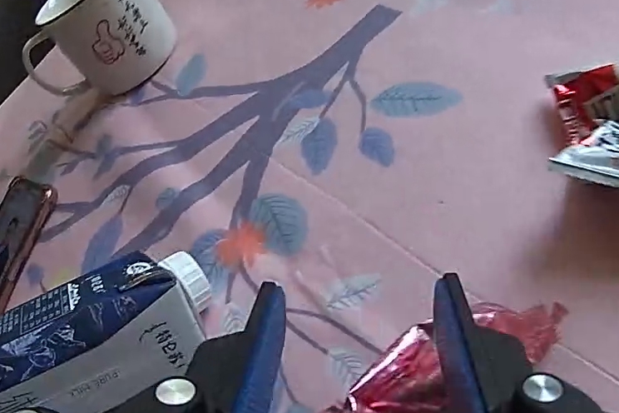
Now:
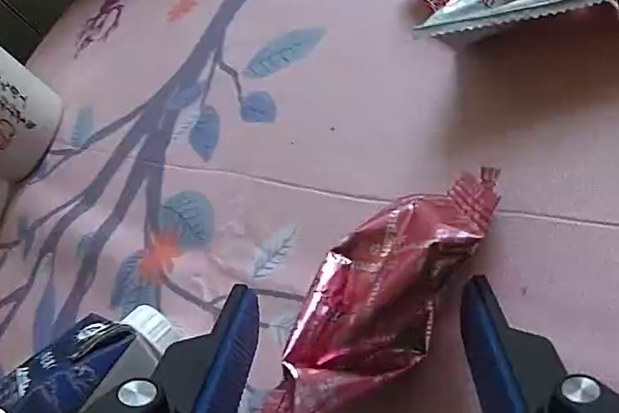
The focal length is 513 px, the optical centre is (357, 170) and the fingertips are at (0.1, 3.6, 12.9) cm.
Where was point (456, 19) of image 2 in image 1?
[587, 166]
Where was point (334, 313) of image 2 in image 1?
[399, 373]
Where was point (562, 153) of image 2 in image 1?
out of view
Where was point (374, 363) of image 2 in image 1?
out of view
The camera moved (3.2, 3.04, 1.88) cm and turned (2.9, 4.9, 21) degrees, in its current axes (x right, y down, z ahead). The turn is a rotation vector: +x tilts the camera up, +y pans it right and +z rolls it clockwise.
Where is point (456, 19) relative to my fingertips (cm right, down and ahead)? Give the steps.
In image 1: (587, 166)
Lens distortion: noticeable, but triangulation still works here
Corrected for the turn = (587, 166) rotated by (-2.9, -4.9, -21) degrees = (525, 120)
Shift in y = 120 − 19 = 101 px
Pixels from centre = 120 − 170 = -50 px
Depth = (focal length × move down − pixels from centre × move ahead) ÷ shift = (513 × 3.04 − (-50) × 1.88) ÷ 101 = (1559.52 − (-94)) ÷ 101 = 1653.52 ÷ 101 = 16.4 cm
Right of the camera ≈ 3.3 cm
Down from the camera ≈ -5.0 cm
Offset = (right, down, depth) − fingertips = (3.3, -5.0, 16.4) − (0.1, 3.6, 12.9) = (3.2, -8.6, 3.5) cm
Would closing now pinch that exact spot? no
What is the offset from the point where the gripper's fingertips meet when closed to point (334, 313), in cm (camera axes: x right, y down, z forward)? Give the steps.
In image 1: (399, 373)
Lens distortion: too large to triangulate
Depth ≈ 11.8 cm
Right of the camera = (x − centre x) × depth ÷ focal length = (334 − 357) × 11.8 ÷ 513 = -0.5 cm
Down from the camera = (y − centre y) × depth ÷ focal length = (313 − 170) × 11.8 ÷ 513 = 3.3 cm
Offset = (right, down, depth) − fingertips = (-0.5, 3.3, 11.8) − (0.1, 3.6, 12.9) = (-0.6, -0.3, -1.1) cm
Would closing now pinch that exact spot? yes
